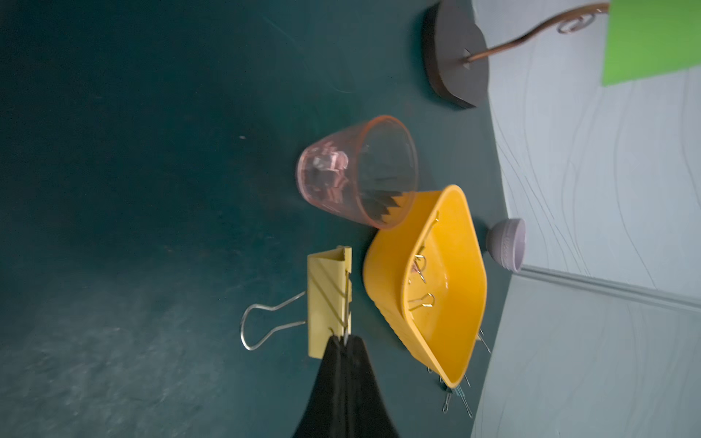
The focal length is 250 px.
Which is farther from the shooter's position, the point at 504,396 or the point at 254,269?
the point at 504,396

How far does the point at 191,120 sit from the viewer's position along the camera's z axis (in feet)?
0.499

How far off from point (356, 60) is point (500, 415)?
847 millimetres

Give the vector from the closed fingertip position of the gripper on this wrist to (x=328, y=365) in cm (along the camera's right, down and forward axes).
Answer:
(-0.6, -0.6, -1.9)

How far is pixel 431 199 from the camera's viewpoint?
25.6cm

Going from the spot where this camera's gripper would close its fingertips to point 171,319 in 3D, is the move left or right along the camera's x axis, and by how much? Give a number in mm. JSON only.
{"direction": "left", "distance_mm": 109}

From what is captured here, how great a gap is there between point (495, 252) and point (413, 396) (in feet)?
1.131

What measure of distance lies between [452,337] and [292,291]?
0.946 feet

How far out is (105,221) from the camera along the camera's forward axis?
0.129 metres

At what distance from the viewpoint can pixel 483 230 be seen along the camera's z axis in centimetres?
54.1

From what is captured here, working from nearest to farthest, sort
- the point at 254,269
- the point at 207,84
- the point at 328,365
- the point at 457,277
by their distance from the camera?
the point at 328,365 < the point at 207,84 < the point at 254,269 < the point at 457,277

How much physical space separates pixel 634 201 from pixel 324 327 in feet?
2.502

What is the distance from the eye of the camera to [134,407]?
143 millimetres

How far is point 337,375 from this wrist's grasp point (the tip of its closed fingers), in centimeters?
2.4

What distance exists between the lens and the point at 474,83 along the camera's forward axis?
0.399 meters

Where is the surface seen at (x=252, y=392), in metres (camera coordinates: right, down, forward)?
(-0.074, 0.133, 0.193)

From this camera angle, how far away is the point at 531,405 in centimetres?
62.6

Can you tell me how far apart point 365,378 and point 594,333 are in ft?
3.018

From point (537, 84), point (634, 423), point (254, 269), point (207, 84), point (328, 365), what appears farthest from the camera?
point (634, 423)

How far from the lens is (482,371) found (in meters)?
0.613

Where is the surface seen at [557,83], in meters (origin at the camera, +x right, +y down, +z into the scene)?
(0.395, -0.224, 0.458)

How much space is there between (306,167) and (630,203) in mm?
733

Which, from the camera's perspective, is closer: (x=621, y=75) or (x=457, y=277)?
(x=621, y=75)

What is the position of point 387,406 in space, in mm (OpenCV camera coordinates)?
(55, 242, 326)

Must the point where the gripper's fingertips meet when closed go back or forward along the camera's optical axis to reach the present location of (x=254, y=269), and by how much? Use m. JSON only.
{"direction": "forward", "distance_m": 0.091}

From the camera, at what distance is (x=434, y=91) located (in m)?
0.354

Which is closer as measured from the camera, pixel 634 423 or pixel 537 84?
pixel 537 84
